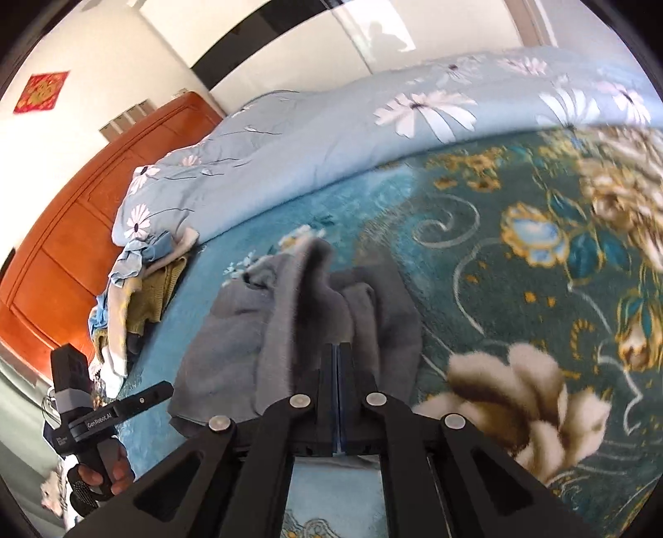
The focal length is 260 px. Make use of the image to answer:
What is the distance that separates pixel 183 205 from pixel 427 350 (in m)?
0.853

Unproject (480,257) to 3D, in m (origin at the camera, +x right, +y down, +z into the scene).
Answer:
(0.140, -0.026, 0.206)

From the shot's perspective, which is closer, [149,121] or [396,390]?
[396,390]

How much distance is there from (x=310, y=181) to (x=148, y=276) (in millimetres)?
472

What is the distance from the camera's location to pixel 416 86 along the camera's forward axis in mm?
470

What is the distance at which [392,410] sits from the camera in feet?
0.237

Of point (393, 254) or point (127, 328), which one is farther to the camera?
point (127, 328)

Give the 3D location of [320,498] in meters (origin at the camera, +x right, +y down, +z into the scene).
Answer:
(-0.008, 0.170, 0.149)

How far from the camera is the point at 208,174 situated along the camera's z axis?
78.5 cm

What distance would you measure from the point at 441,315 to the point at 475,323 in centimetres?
3.1

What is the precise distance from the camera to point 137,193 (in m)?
0.716

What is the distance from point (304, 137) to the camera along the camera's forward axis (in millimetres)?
579

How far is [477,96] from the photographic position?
28.7 cm

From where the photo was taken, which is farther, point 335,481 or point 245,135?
point 245,135

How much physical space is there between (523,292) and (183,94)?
6.187 ft

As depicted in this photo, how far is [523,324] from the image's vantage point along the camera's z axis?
150 millimetres

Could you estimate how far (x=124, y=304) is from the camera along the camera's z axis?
438mm

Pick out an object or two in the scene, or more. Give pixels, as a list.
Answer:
- grey garment [290,323]
